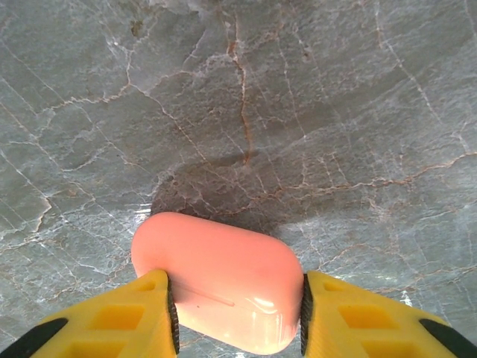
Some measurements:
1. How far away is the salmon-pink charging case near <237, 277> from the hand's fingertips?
1.5 cm
